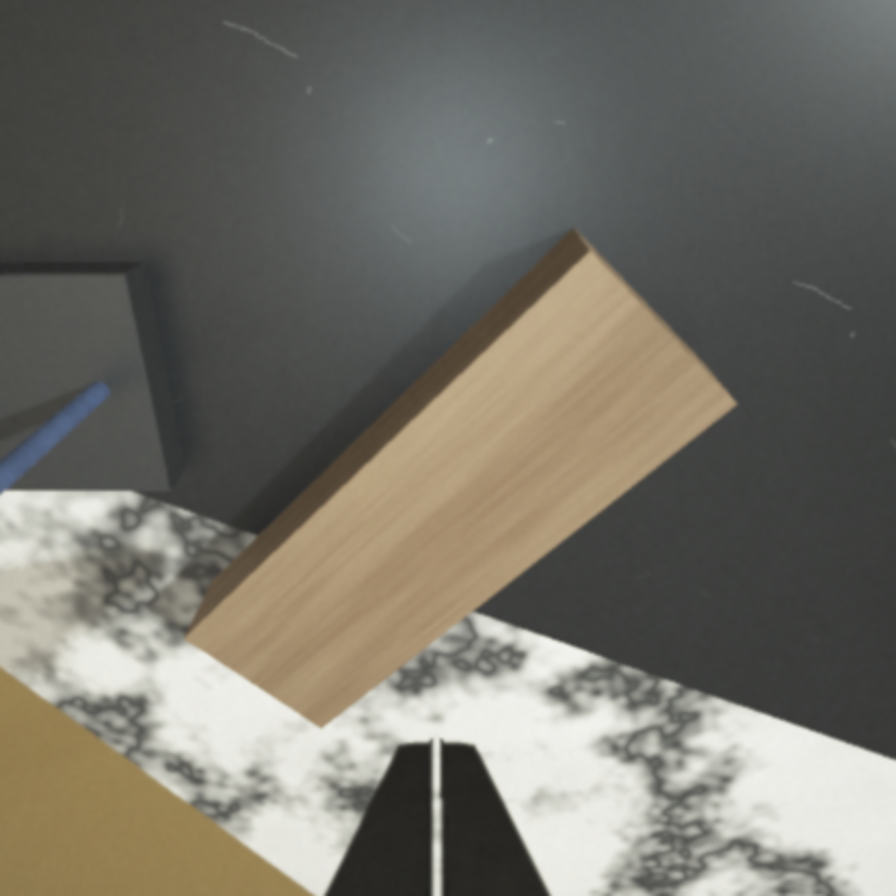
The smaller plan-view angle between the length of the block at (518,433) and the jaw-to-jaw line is 47 deg.
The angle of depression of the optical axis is 62 deg.
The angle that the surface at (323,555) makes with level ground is 0 deg.
